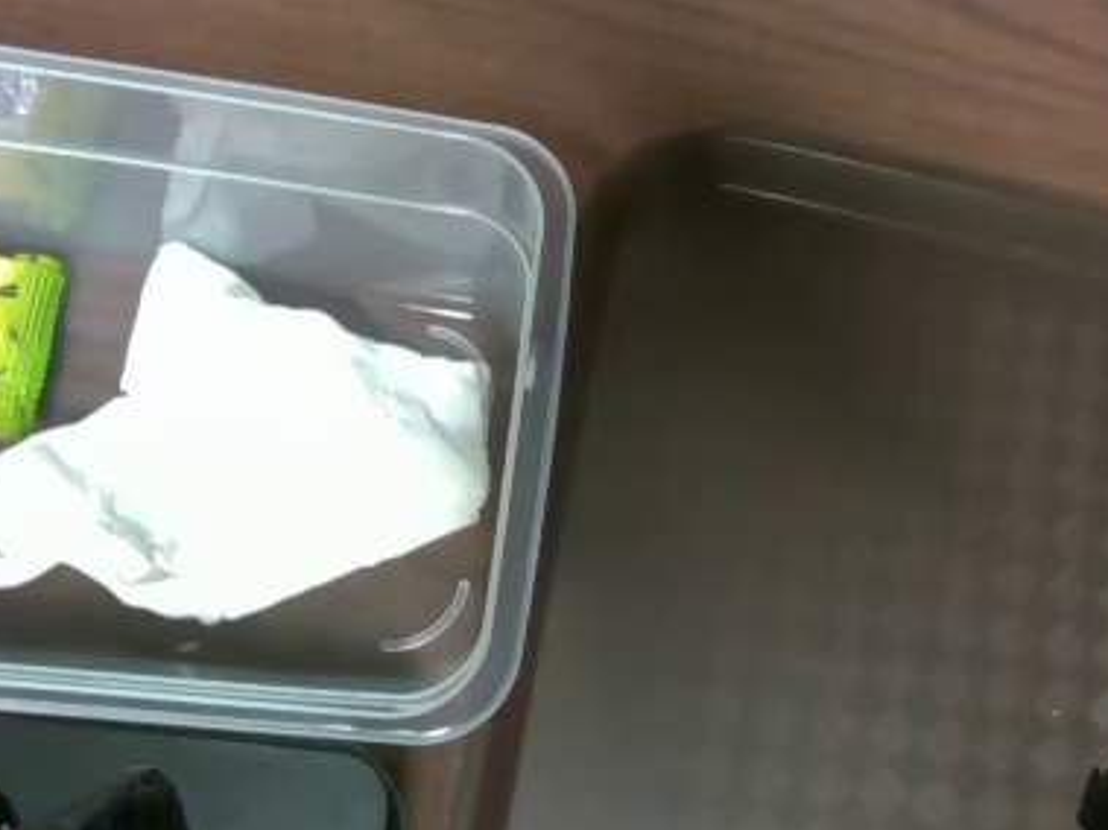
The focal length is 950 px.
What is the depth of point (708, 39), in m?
0.328
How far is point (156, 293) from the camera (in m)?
0.272
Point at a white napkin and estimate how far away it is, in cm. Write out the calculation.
Position in the image: (276, 463)
Edge pixels: (147, 608), (192, 248)
Size in pixels = sqrt((192 - 147)**2 + (608 - 248)**2) = 363 px
Actual size ~ 10.3 cm
Depth = focal length * actual size / size in pixels = 950 * 10.3 / 363 = 27.0 cm
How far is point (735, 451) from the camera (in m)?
0.301
